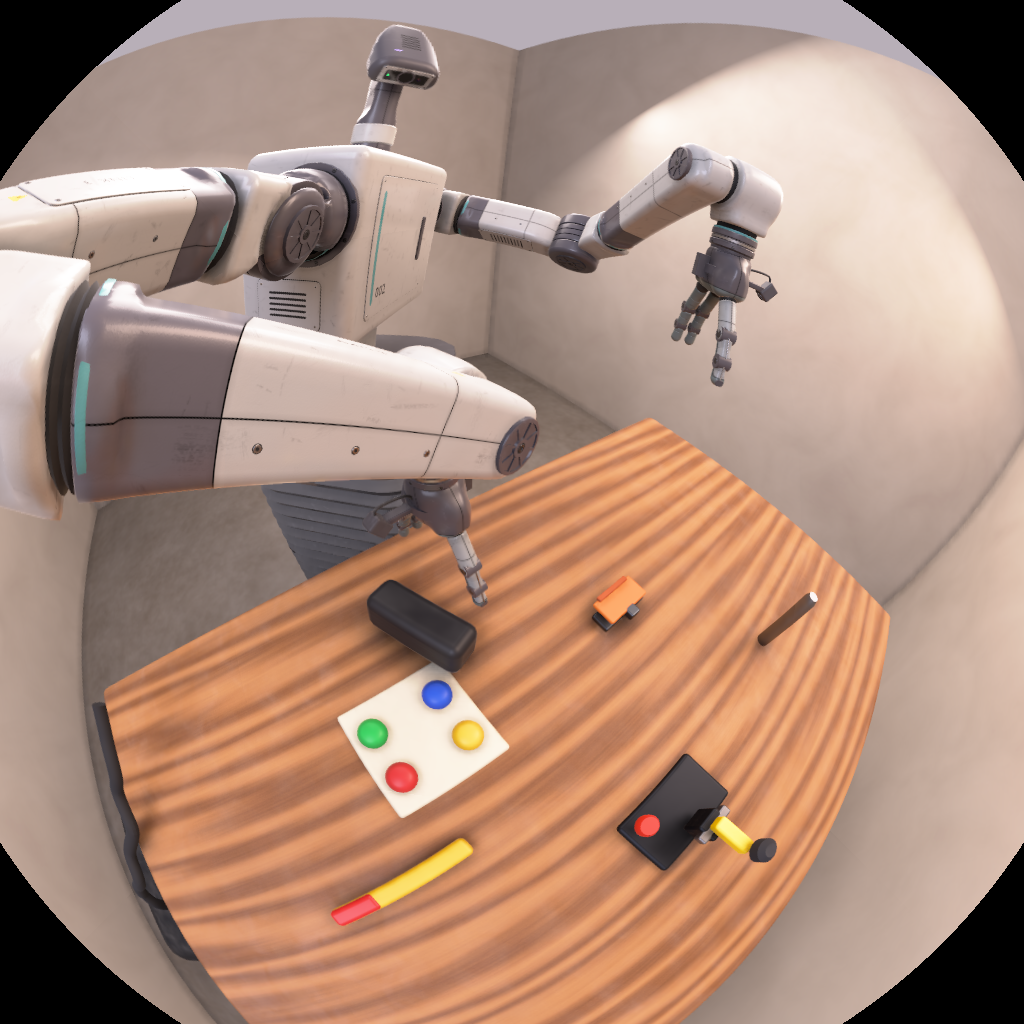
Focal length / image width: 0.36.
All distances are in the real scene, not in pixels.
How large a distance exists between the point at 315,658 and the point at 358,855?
248mm

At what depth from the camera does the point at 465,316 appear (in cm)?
246.4

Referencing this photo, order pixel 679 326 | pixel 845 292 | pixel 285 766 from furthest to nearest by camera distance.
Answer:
pixel 845 292, pixel 679 326, pixel 285 766

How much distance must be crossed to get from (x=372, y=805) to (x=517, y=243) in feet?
3.00

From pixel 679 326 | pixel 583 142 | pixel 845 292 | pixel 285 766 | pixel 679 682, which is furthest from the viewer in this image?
pixel 583 142

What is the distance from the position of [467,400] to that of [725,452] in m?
1.85

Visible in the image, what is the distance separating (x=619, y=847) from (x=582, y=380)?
7.566 feet

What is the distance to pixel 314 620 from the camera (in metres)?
0.43

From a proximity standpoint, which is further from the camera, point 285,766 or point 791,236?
point 791,236

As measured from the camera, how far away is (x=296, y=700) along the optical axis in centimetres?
35.1

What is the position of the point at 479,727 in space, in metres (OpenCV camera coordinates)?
(-0.036, 0.238, 0.356)

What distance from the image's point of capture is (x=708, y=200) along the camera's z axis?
26.6 cm

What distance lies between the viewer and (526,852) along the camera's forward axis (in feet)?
0.88

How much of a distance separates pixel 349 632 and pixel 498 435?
347mm

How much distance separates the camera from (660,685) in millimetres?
414

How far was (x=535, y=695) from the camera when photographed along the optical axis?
0.40m

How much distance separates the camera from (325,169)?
0.23m

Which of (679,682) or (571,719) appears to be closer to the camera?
(571,719)

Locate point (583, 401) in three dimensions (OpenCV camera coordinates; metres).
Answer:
(0.464, -0.718, 2.283)

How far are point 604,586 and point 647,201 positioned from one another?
537mm

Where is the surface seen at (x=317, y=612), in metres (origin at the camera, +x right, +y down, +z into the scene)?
(-0.264, 0.136, 0.438)

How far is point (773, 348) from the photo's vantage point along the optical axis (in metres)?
1.21

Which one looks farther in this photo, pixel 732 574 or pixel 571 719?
pixel 732 574
